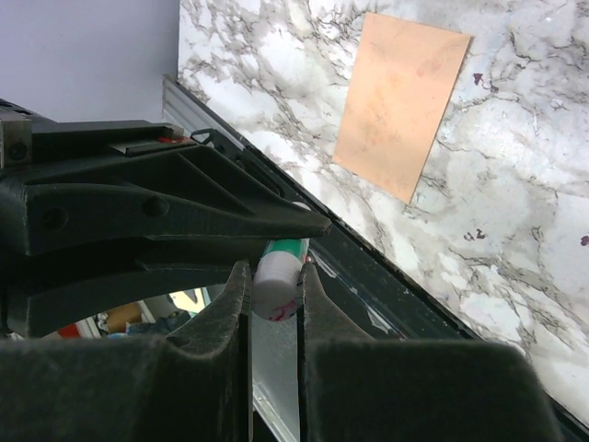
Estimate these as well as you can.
Is the spot at <173, 32> in front of the spot at <537, 322>, as seen from the camera?
no
Depth to the spot at <227, 311>, please. In centimetres, please. Answer in a sentence.
The distance from the camera to the spot at <227, 311> is 9.4 centimeters.
Between the spot at <575, 243> and the spot at <454, 279>, what's closest to the camera? Answer in a sentence.
Looking at the spot at <575, 243> and the spot at <454, 279>, the camera sits closer to the spot at <575, 243>.
Taking depth into account, what's the distance between the spot at <173, 32> and the spot at <289, 329>? In centimetres, please. Answer in a sentence.
The distance separating the spot at <173, 32> and the spot at <289, 329> is roughly 58.5 centimeters.
Are the camera and the spot at <212, 145> less than 40 centimeters apart?
no
Give the depth of the spot at <289, 329> relative to the camera. In centimetres, please. Answer in a sentence.
From the look of it, the spot at <289, 329> is 62.6 centimeters from the camera.
